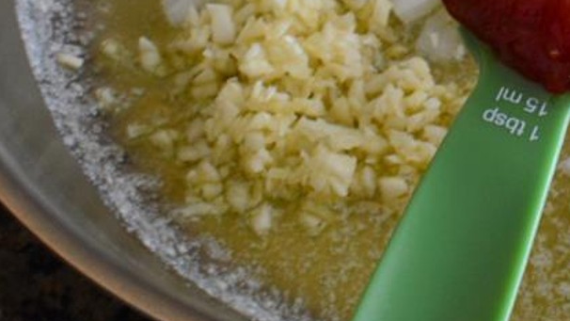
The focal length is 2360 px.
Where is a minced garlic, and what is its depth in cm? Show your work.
Location: (298, 96)
Endpoints: (147, 134), (462, 91)
Size in pixels = sqrt((462 - 147)**2 + (134 - 91)**2) = 318 px
Physical size ~ 5.9 cm
Distance = focal length * physical size / size in pixels = 2360 * 5.9 / 318 = 43.8 cm
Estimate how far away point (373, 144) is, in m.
0.43
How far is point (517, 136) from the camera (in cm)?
39.9
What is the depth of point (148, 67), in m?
0.46
